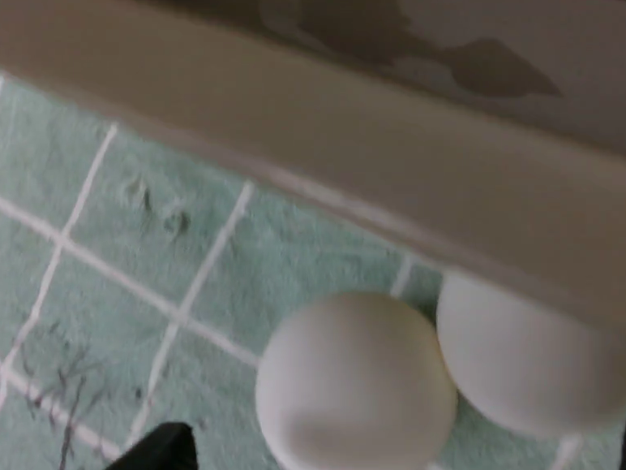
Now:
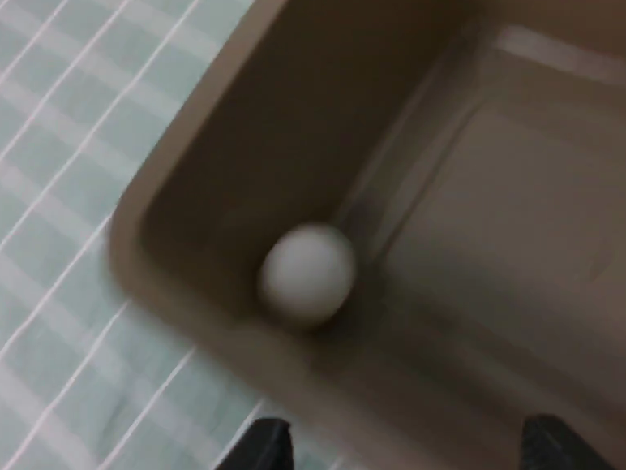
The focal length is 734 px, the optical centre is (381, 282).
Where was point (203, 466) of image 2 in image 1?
[73, 274]
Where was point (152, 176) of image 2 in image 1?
out of view
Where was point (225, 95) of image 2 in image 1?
out of view
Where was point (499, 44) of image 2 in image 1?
out of view
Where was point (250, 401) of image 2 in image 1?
[121, 165]
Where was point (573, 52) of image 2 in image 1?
out of view
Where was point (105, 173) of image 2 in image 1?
out of view
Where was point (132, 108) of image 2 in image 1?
out of view
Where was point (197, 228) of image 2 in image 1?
out of view
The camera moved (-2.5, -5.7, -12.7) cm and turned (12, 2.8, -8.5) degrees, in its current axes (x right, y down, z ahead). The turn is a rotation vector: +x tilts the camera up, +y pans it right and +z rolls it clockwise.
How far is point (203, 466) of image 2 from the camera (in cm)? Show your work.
Same point in image 1: (73, 274)
Lens distortion: small
With the camera's turn undone = (73, 274) rotated by (-12, -2.8, 8.5) degrees = (19, 380)
Shift in x = 19 - 203 = -184 px
Pixels from centre = 19 - 381 = -362 px
Depth = (focal length * move right - pixels from centre * move ahead) / shift = (734 * (-2.5) - (-362) * (-12.7)) / (-184) = (-1835 - 4597.4) / (-184) = -6432.4 / (-184) = 35.0 cm
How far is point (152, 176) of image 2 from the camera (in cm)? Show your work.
Same point in image 1: out of view, so can't triangulate
Depth by eye: about 28.9 cm
